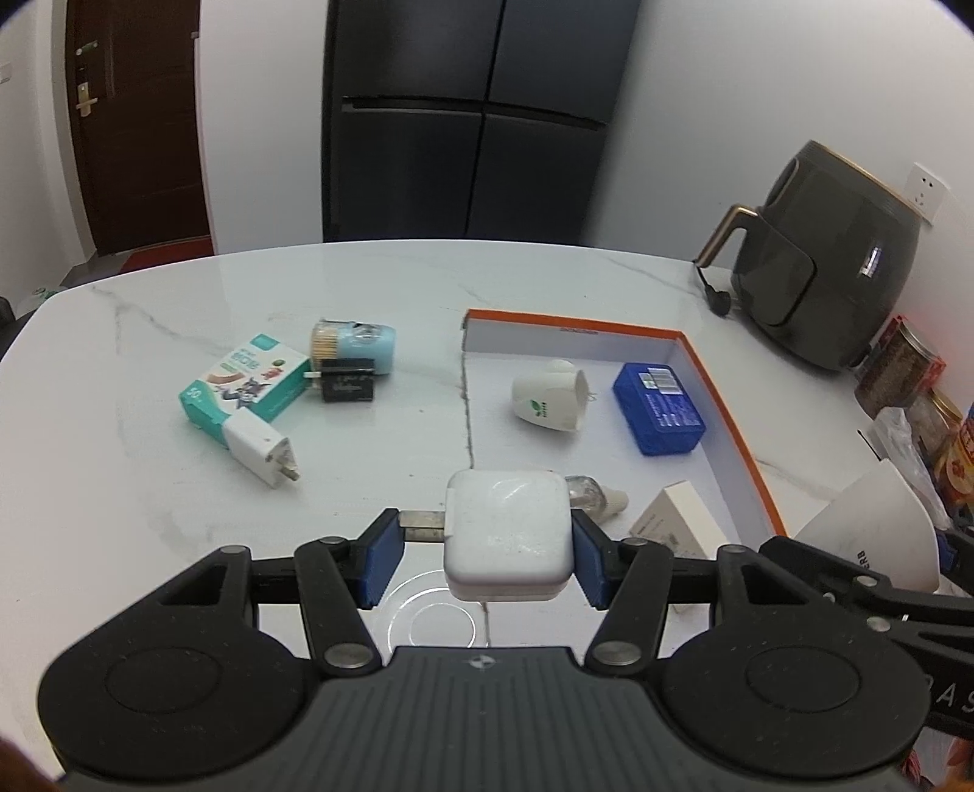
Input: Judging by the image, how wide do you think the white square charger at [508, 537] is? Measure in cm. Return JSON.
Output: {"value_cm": 3.7}
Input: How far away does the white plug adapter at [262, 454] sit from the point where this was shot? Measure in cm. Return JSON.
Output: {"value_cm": 28.1}
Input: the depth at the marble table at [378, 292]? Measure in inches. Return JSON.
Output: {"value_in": 19.4}
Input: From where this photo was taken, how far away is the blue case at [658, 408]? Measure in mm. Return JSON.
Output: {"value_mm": 377}
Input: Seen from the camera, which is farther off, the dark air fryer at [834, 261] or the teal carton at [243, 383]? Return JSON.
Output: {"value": "dark air fryer"}
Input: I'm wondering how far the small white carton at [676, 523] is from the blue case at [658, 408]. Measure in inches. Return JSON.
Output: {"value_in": 5.1}
